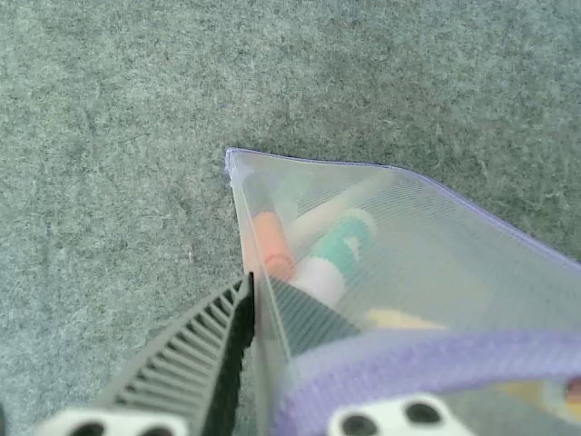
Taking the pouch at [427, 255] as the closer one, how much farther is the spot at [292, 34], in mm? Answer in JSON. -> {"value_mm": 46}
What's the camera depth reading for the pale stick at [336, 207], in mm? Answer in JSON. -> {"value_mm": 237}
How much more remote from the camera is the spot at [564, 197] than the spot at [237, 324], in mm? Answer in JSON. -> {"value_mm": 186}
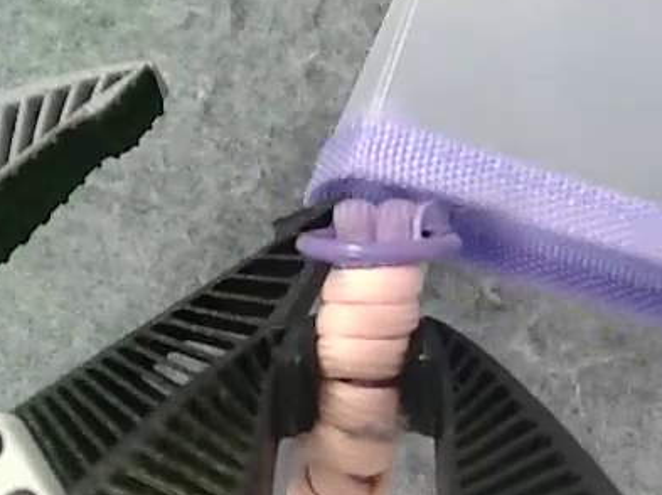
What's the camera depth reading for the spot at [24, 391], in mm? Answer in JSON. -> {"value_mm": 281}
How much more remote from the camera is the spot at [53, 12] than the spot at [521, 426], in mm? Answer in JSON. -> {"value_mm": 169}
